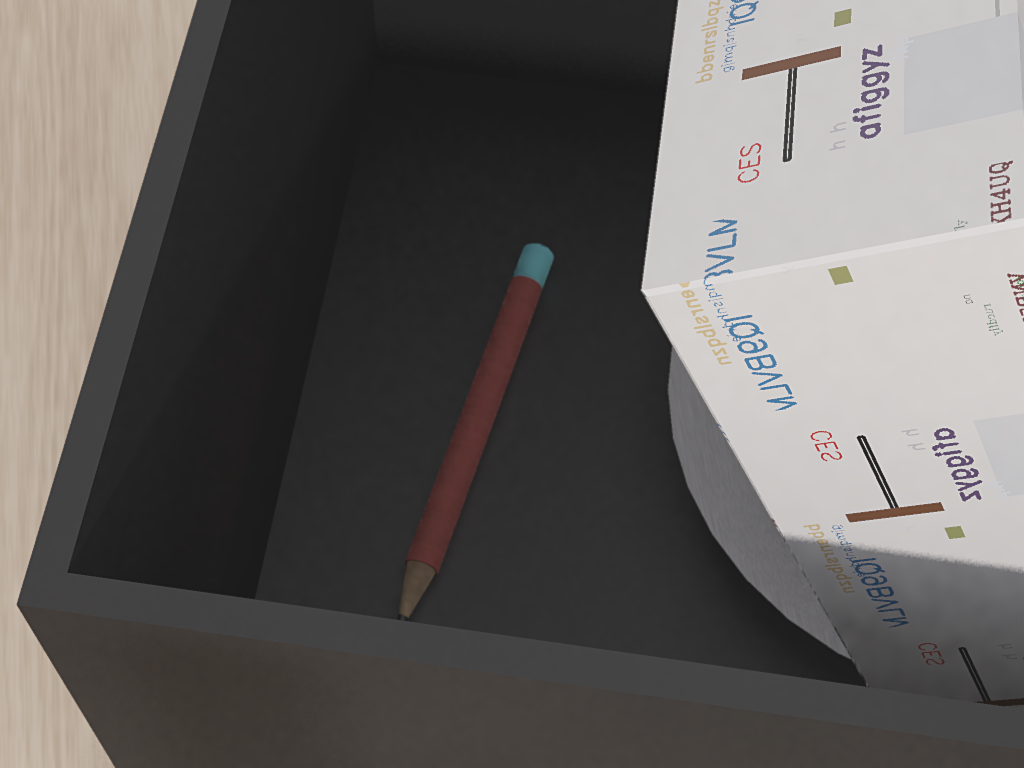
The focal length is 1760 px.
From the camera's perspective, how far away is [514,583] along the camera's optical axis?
471mm

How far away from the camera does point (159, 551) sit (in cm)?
35.3

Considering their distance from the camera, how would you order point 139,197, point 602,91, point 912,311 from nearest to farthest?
point 912,311 < point 139,197 < point 602,91

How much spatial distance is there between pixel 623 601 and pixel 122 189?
0.199 metres

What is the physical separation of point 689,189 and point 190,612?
107 mm

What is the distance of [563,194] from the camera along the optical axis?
53.3cm

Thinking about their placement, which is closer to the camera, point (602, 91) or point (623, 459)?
point (623, 459)

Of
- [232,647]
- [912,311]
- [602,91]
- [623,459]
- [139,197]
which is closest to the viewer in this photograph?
[912,311]

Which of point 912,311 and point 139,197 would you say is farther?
point 139,197

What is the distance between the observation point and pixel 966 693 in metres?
0.356

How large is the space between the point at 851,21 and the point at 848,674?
21.9 cm

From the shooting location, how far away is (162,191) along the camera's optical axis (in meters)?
0.328

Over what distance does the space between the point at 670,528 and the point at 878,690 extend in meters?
0.197

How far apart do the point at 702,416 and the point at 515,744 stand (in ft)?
0.591

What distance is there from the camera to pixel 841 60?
287mm

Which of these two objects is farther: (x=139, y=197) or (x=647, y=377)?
(x=647, y=377)

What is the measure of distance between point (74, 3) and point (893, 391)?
371mm

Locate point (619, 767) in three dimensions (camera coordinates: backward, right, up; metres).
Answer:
(-0.318, 0.019, -0.069)

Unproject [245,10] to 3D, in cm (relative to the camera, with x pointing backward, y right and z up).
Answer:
(-36.4, -5.5, 7.7)

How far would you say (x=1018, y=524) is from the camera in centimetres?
30.8

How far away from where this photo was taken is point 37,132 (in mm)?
543

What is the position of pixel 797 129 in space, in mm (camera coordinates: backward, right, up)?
(-282, 46, 41)

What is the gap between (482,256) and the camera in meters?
0.521
